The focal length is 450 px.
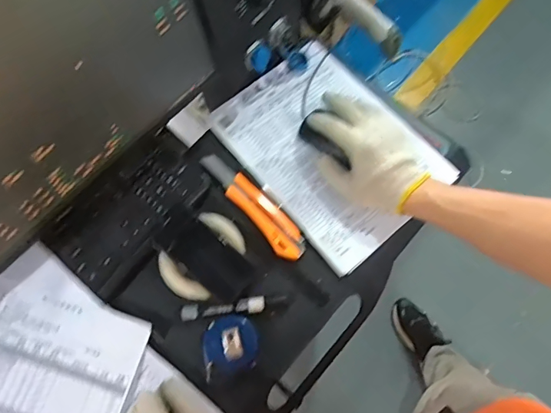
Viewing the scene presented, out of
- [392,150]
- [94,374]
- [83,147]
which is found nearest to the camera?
[94,374]

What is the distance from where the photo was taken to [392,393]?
1.326 metres

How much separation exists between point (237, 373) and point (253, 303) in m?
0.084

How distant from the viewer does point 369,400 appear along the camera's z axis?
1322 millimetres

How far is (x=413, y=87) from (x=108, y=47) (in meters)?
1.383

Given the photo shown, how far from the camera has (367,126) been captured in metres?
0.584

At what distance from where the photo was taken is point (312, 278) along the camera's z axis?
0.586 meters

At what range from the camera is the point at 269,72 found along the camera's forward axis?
0.678 m

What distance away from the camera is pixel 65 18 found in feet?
2.054

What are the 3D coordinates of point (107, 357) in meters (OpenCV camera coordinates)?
(-0.200, 0.180, 0.527)

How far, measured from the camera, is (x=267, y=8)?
1.963 feet

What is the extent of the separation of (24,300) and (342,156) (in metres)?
0.432

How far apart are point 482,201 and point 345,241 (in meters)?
0.172

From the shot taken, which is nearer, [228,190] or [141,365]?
[141,365]

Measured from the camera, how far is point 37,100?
63.9cm

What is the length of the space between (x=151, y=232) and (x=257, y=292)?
0.156m

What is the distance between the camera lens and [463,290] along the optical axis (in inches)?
52.63

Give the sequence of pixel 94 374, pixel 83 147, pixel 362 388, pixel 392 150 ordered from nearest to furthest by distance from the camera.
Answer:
pixel 94 374
pixel 392 150
pixel 83 147
pixel 362 388

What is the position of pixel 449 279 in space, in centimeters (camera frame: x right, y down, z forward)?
(51.0, 21.6, 134.7)

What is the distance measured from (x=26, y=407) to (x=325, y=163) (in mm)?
467

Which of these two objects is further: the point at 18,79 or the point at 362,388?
the point at 362,388

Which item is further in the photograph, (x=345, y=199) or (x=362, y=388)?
(x=362, y=388)

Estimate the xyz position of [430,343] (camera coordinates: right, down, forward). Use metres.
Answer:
(0.471, 0.417, 1.388)
